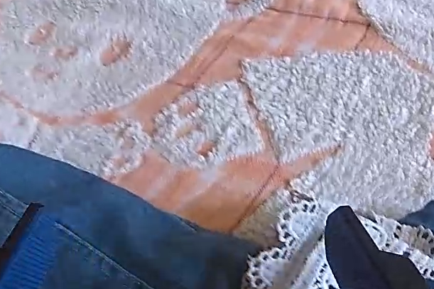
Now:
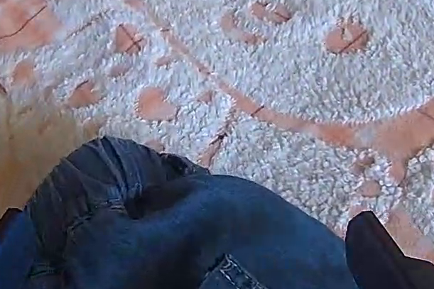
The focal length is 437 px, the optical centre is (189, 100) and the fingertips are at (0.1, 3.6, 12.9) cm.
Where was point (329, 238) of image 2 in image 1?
[71, 171]
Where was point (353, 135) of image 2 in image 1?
[116, 114]
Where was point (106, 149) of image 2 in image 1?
out of view
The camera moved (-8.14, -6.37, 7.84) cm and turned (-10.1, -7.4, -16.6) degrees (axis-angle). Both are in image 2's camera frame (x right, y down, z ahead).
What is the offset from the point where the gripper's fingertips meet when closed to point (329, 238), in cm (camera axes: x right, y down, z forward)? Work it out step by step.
Same point in image 1: (71, 171)
Lens distortion: too large to triangulate
Depth ~ 13.6 cm
Right of the camera ~ 4.7 cm
Down from the camera ~ 4.6 cm
From the fingertips = (right, down, depth) - fingertips = (4.7, 4.6, 13.6) - (0.1, 3.6, 12.9) = (4.6, 1.0, 0.7) cm
Is that point where the fingertips would close? maybe
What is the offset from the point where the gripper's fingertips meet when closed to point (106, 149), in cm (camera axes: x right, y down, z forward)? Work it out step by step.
Same point in image 1: out of view, so can't triangulate
Depth ~ 15.0 cm
Right of the camera = (x - centre x) * depth / focal length = (106 - 189) * 15.0 / 437 = -2.8 cm
Down from the camera = (y - centre y) * depth / focal length = (149 - 100) * 15.0 / 437 = 1.7 cm
From the fingertips = (right, down, depth) - fingertips = (-2.8, 1.7, 15.0) - (0.1, 3.6, 12.9) = (-2.9, -1.9, 2.1) cm
Is that point where the fingertips would close? no
